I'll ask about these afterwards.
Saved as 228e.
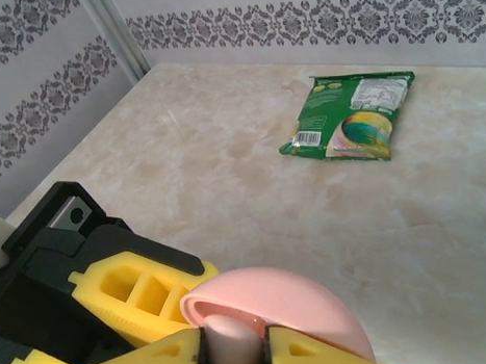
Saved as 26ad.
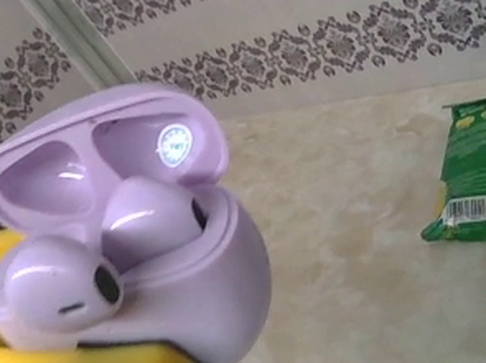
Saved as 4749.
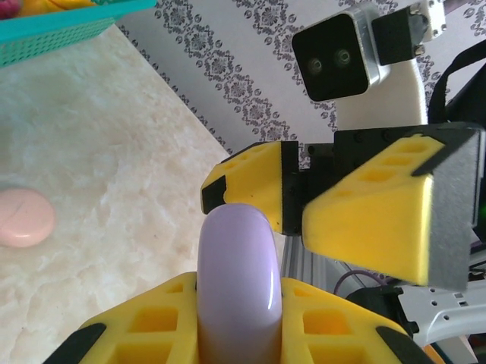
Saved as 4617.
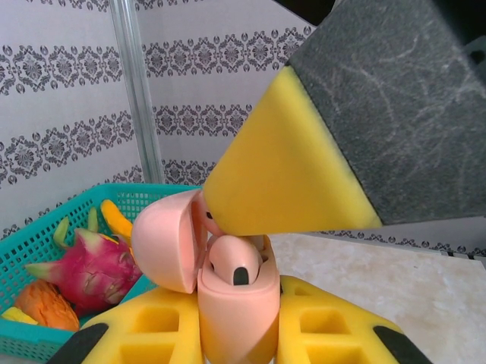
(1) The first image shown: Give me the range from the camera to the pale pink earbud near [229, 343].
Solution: 9.1 centimetres
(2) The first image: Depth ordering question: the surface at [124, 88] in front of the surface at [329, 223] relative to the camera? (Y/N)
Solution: N
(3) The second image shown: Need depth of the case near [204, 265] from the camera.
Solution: 9.9 centimetres
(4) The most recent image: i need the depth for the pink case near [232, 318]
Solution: 6.6 centimetres
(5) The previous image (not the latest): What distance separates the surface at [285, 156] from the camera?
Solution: 18.5 centimetres
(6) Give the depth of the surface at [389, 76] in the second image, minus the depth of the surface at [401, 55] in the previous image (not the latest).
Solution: 53.7 centimetres
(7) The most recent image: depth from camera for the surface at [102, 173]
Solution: 64.2 centimetres
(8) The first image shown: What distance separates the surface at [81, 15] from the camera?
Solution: 78.5 centimetres
